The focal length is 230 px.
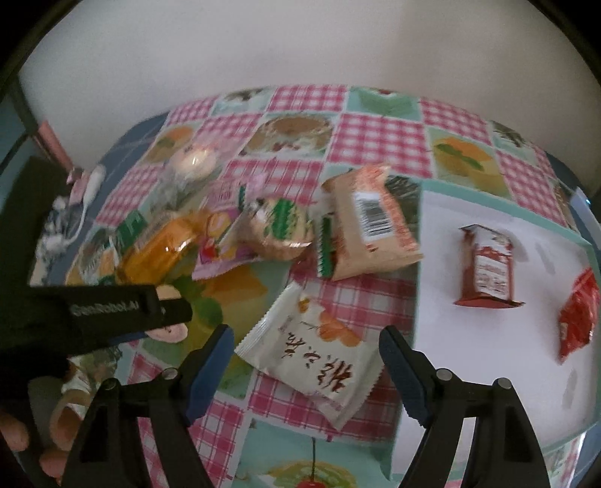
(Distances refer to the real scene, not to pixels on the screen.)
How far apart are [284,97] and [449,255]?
34.6cm

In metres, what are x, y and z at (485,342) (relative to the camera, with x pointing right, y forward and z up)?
(0.141, 0.131, -0.060)

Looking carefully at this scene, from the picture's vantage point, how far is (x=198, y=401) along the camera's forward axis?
62 millimetres

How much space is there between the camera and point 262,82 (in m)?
0.361

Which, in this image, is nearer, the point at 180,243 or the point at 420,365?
the point at 420,365

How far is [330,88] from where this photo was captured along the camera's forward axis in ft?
0.990

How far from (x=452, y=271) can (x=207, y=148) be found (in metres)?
0.281

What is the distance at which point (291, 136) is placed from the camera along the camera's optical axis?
27.2cm

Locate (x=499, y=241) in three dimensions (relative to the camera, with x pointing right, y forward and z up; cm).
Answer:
(16.2, 14.0, 1.9)

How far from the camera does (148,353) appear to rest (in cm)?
16.3

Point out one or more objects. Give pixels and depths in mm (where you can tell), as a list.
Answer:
- clear bun wrapper (194, 161)
- white packet (312, 349): 136 mm
- tray (488, 338): 132 mm

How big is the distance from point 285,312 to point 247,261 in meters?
0.049

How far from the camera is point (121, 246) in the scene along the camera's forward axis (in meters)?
0.195

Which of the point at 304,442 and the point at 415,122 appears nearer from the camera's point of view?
the point at 304,442

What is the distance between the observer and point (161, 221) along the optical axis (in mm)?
171

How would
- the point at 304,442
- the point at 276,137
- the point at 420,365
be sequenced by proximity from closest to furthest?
the point at 420,365, the point at 304,442, the point at 276,137

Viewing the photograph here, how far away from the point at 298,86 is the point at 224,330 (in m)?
0.408

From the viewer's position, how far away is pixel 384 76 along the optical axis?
0.960 ft
